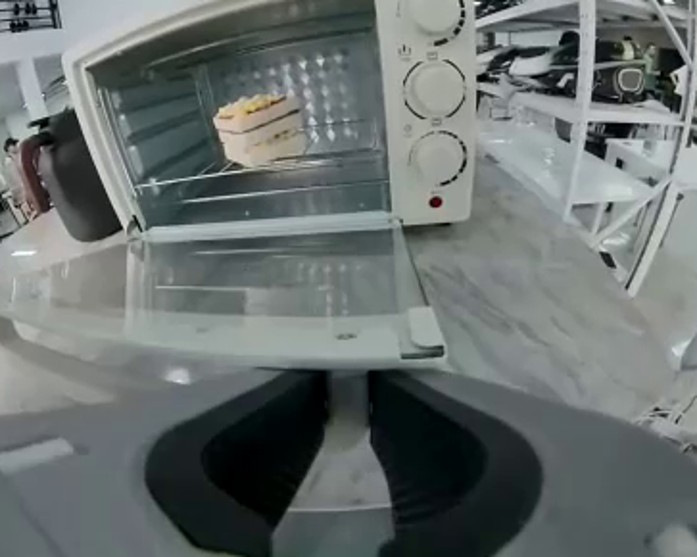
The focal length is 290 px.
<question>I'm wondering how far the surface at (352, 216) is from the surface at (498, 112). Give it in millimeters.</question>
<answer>approximately 3052 millimetres</answer>
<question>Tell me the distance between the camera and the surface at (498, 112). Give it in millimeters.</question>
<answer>approximately 2427 millimetres</answer>
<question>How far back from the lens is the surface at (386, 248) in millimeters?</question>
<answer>approximately 288 millimetres</answer>
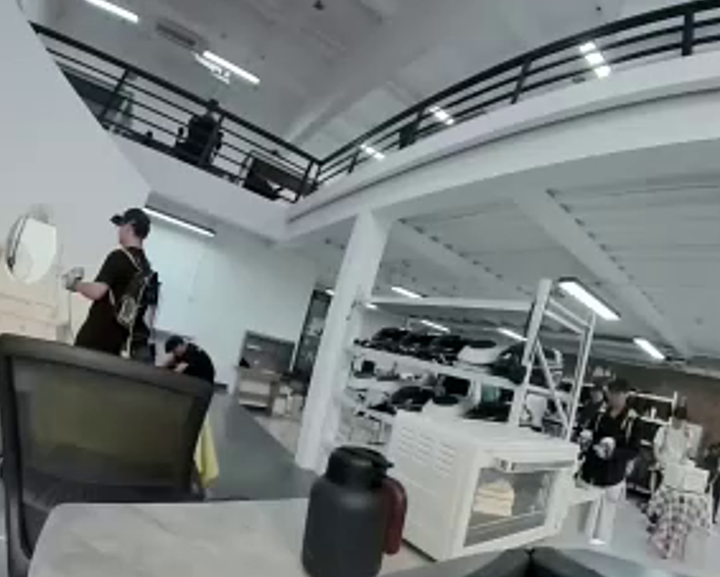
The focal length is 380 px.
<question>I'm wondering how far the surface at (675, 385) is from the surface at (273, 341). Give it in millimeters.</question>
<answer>approximately 6498 millimetres</answer>
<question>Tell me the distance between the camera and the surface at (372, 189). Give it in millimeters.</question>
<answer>approximately 3676 millimetres</answer>
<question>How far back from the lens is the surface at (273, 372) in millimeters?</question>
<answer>approximately 6402 millimetres</answer>
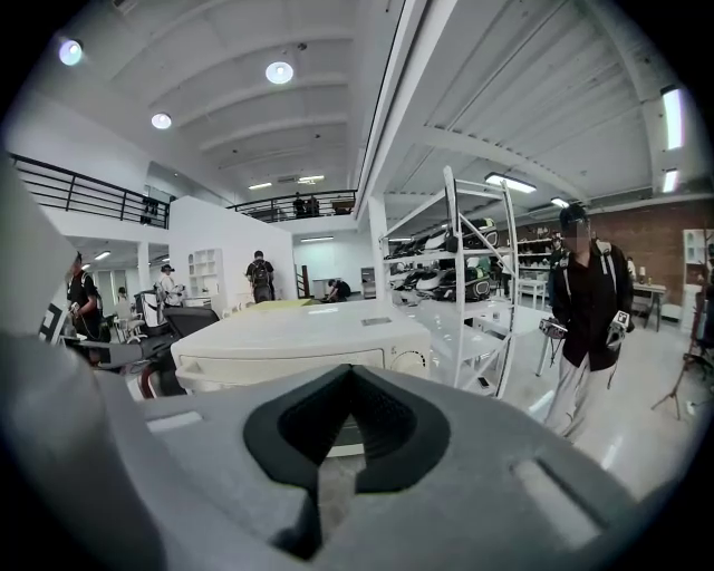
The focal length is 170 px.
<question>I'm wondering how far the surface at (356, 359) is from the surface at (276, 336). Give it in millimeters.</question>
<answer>approximately 126 millimetres</answer>
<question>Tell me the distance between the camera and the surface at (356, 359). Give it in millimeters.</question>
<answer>approximately 212 millimetres</answer>
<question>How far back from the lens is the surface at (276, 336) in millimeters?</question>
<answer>approximately 238 millimetres</answer>
